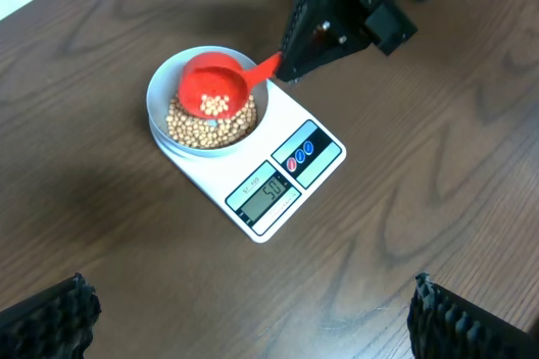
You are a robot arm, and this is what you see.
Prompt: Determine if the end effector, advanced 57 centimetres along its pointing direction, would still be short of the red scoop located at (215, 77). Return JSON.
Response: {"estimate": false}

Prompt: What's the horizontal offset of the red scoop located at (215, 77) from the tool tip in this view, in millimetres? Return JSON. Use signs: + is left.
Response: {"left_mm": 36}

